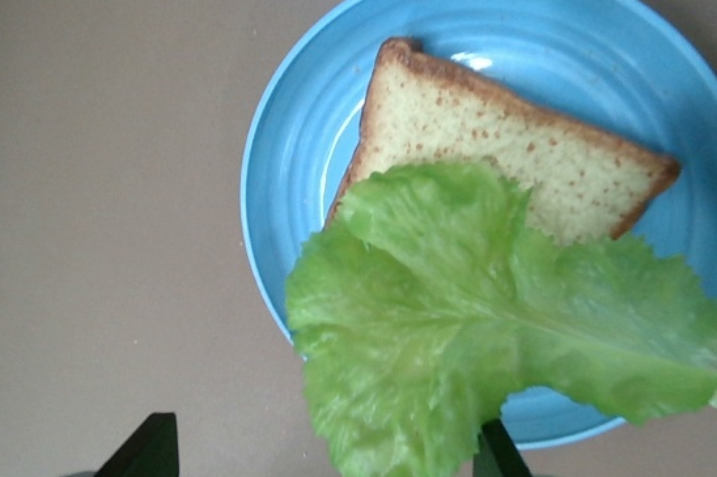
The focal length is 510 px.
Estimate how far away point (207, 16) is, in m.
0.242
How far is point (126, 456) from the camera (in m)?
0.123
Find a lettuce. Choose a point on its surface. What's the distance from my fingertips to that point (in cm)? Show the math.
Where the fingertips would meet: pixel (330, 427), depth ≈ 16.4 cm
Lettuce: pixel (432, 306), depth ≈ 14.1 cm
Ahead = object depth - fingertip depth = 14.1 - 16.4 = -2.3 cm
Right of the fingertips ≈ 3.0 cm
Down from the fingertips ≈ -4.2 cm
Total distance = √(ahead² + right² + down²) = √((-2.3)² + 3.0² + (-4.2)²) = 5.7 cm
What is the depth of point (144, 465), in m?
0.127
